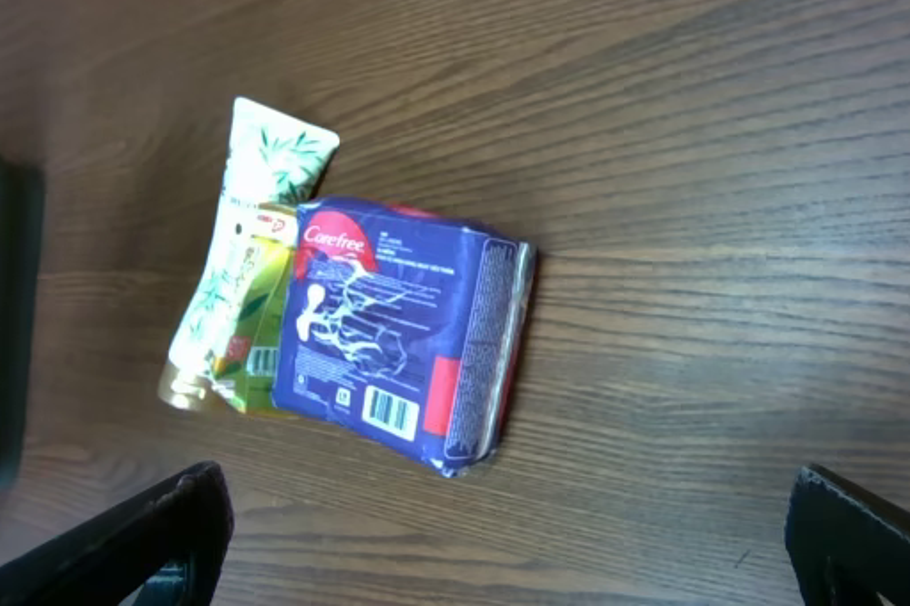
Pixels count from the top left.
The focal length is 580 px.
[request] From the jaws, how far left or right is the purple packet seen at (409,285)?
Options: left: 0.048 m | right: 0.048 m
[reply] left: 0.048 m
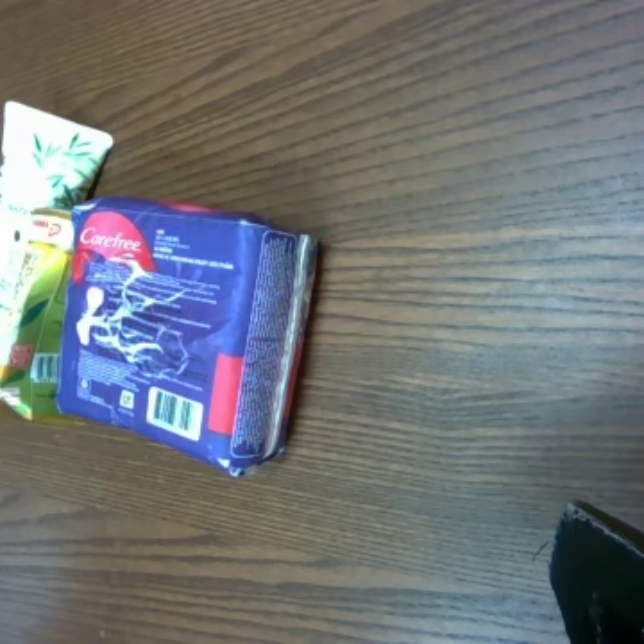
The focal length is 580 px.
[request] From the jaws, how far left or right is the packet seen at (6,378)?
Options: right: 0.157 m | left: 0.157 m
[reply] left: 0.157 m
